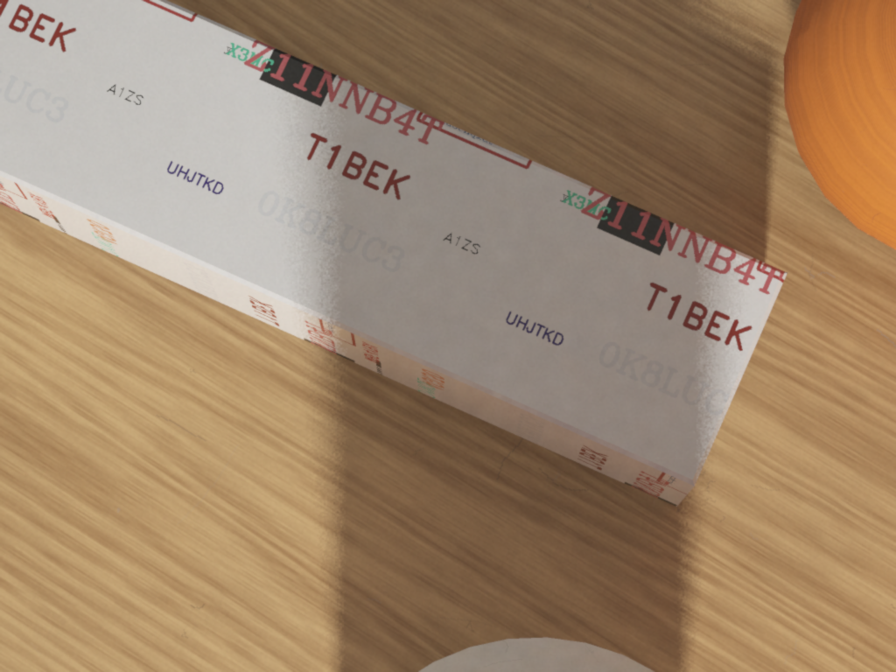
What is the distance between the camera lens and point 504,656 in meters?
0.34

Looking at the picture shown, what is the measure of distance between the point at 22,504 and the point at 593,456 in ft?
0.37

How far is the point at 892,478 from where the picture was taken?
47.0cm

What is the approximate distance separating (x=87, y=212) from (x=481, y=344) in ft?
0.26

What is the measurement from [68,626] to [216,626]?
29 millimetres

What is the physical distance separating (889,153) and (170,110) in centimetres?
13.3

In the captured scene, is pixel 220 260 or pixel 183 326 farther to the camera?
pixel 183 326

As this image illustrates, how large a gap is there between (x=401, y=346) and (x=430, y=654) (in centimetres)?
6.5

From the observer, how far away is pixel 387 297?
1.448ft

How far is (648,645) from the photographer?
464mm

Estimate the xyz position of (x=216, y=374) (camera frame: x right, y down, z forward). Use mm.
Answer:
(-46, 8, 473)

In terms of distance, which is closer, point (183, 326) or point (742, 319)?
point (742, 319)

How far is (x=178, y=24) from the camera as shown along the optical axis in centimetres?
45.1

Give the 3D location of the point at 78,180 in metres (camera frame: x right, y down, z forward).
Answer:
(-0.069, -0.029, 0.445)

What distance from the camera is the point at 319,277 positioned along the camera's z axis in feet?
1.45

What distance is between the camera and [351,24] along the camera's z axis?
0.49 metres

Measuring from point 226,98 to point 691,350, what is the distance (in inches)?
3.90

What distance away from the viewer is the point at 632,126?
48.3 cm

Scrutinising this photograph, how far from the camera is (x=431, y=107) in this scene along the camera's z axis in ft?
1.59

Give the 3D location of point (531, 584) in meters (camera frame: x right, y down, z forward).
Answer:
(0.016, 0.049, 0.466)
